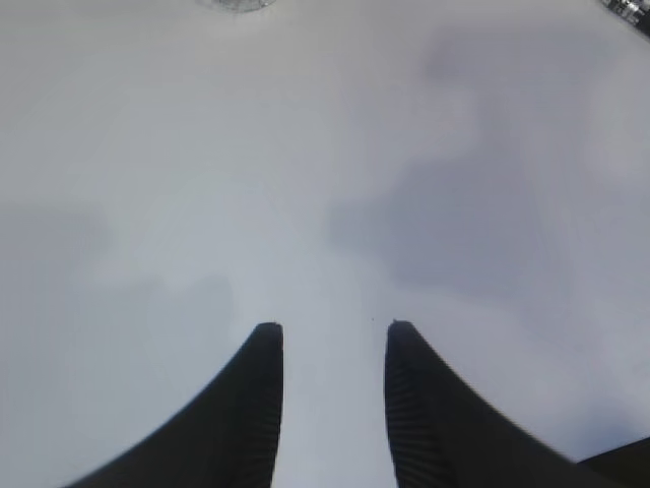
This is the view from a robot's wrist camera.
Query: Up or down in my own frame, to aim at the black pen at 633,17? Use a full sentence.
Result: In the camera picture, the vertical way to aim at the black pen at 633,17 is up.
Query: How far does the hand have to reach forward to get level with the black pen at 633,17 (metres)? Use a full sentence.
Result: The forward offset of the black pen at 633,17 from the gripper's fingertips along the tool axis is 0.191m.
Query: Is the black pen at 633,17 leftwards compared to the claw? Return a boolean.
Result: false
